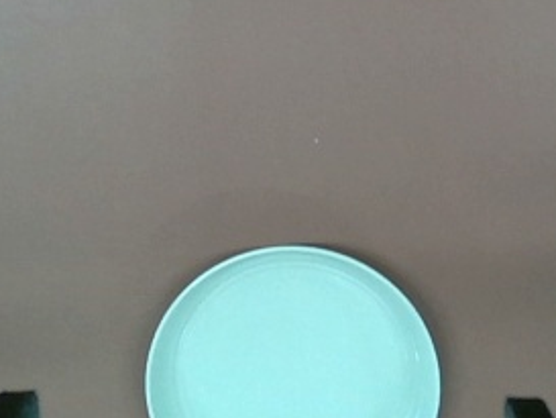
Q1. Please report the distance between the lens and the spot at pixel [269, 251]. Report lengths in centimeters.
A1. Around 52.9 centimeters

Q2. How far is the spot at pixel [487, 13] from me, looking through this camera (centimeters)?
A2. Around 50.1 centimeters

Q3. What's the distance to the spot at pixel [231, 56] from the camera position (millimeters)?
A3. Around 523 millimeters

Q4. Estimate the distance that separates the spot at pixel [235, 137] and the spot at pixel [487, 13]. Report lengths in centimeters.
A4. Around 18.7 centimeters

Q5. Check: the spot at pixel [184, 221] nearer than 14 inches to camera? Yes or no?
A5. No

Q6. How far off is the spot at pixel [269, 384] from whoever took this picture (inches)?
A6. Around 22.4 inches

